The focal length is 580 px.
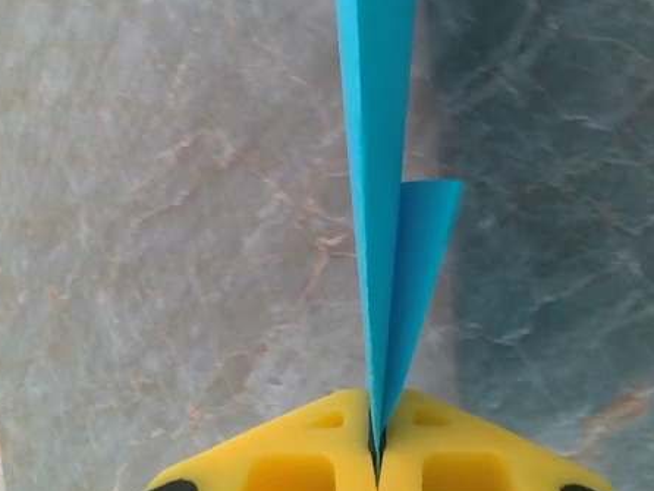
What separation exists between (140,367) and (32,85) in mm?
218

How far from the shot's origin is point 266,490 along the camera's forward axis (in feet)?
0.244

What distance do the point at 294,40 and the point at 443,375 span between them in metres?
0.128

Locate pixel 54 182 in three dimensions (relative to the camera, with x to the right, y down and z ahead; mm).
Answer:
(-176, -41, 385)

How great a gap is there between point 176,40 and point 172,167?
0.193ft

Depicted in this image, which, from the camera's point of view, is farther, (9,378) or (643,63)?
(9,378)

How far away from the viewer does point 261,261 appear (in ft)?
0.764

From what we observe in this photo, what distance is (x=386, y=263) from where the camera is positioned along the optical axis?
0.083 m

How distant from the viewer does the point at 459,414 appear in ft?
0.266

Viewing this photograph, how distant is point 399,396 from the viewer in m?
0.081

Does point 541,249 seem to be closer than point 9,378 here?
Yes

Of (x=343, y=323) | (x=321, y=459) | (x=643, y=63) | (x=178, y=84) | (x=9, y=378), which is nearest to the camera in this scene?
(x=321, y=459)

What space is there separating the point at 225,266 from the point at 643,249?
0.170m

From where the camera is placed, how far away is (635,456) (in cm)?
13.5

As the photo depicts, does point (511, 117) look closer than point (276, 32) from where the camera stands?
Yes

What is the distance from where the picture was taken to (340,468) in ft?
0.227

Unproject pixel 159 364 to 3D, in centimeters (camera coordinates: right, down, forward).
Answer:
(-8.4, 6.0, 30.3)

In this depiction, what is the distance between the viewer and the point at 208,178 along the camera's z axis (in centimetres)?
25.5

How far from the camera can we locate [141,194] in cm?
30.1

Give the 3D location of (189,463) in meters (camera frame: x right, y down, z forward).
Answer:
(-0.016, 0.026, 0.072)

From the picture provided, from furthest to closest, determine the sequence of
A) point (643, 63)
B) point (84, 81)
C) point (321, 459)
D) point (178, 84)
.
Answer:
point (84, 81)
point (178, 84)
point (643, 63)
point (321, 459)

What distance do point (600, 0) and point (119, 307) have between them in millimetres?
285

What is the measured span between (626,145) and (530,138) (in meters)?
0.025
